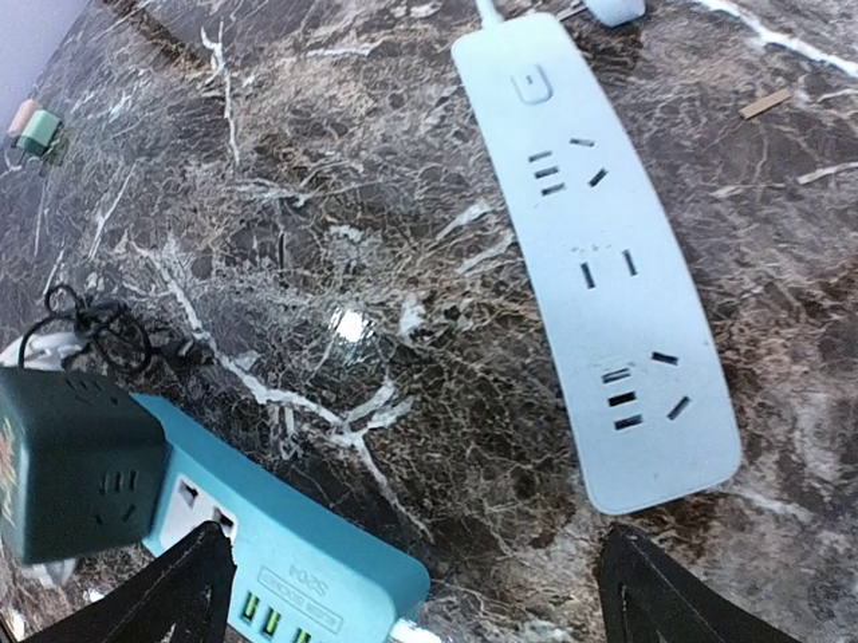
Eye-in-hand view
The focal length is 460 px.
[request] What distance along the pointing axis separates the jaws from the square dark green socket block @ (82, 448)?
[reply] 0.8 in
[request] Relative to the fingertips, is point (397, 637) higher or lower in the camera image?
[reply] lower
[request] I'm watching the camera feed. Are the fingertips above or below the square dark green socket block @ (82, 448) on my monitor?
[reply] below
